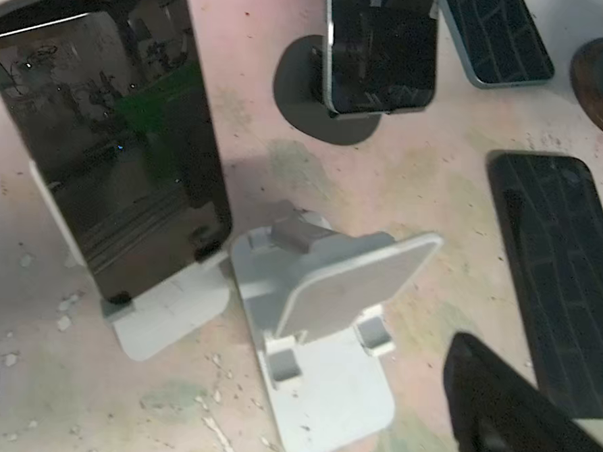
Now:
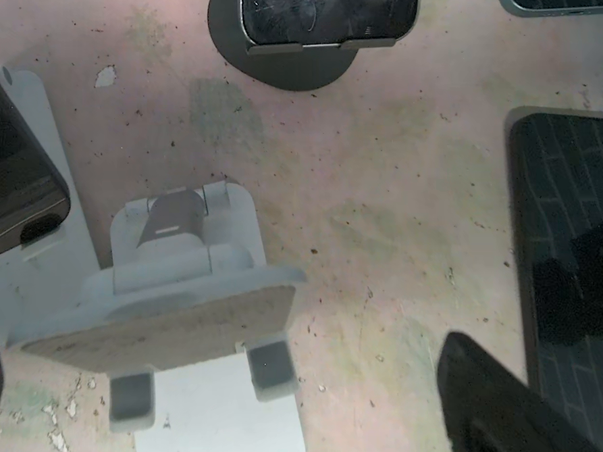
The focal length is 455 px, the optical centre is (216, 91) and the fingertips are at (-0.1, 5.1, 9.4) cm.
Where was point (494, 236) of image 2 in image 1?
[490, 240]
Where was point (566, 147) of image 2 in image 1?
[525, 176]
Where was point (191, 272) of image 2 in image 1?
[364, 249]
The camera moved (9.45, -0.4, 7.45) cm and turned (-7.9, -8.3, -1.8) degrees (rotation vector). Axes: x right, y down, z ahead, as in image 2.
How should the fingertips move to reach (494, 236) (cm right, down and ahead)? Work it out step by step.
Same point in image 1: (490, 240)
Lens distortion: small
With the camera's turn undone = (490, 240) rotated by (7.9, 8.3, 1.8) degrees = (571, 195)
Disparity in x = 571 − 494 = 77 px
Pixels from centre = 571 − 216 = 355 px
Depth = (focal length × move right − pixels from centre × move ahead) / disparity = (455 × 9.45 − 355 × 7.45) / 77 = (4299.75 − 2644.75) / 77 = 1655 / 77 = 21.5 cm
Right of the camera ≈ 13.2 cm
Down from the camera ≈ 6.4 cm
From the fingertips = (right, down, depth) − fingertips = (13.2, 6.4, 21.5) − (-0.1, 5.1, 9.4) = (13.3, 1.3, 12.1) cm
Is that point where the fingertips would close? no
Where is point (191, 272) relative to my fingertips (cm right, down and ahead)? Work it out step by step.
Same point in image 1: (364, 249)
Lens distortion: small
With the camera's turn undone = (364, 249) rotated by (7.9, 8.3, 1.8) degrees = (429, 194)
Disparity in x = 429 − 191 = 238 px
Pixels from centre = 429 − 216 = 213 px
Depth = (focal length × move right − pixels from centre × move ahead) / disparity = (455 × 9.45 − 213 × 7.45) / 238 = (4299.75 − 1586.85) / 238 = 2712.9 / 238 = 11.4 cm
Right of the camera ≈ -0.6 cm
Down from the camera ≈ 4.2 cm
From the fingertips = (right, down, depth) − fingertips = (-0.6, 4.2, 11.4) − (-0.1, 5.1, 9.4) = (-0.5, -0.9, 2.0) cm
Is that point where the fingertips would close? no
